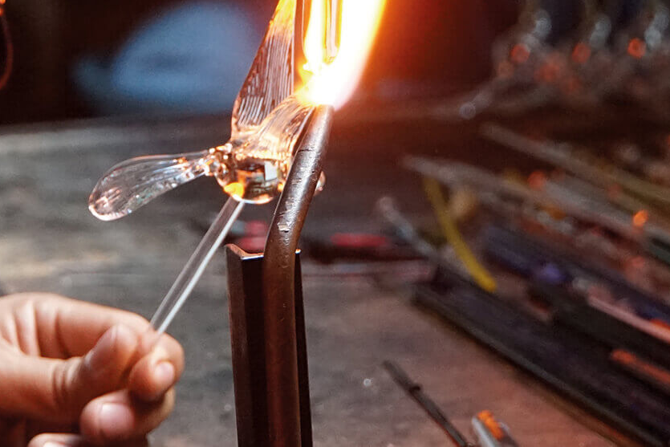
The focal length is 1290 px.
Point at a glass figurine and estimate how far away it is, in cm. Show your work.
Pixel: (246, 140)
Edge pixels: (100, 217), (294, 79)
Apparent size = √((294 - 100)² + (217 - 79)²) = 238 px
Physical size ≈ 8.5 cm
Distance = focal length × physical size / apparent size = 1290 × 8.5 / 238 = 46.1 cm
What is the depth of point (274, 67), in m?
0.474
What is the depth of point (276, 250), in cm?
41.5
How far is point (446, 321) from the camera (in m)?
0.639
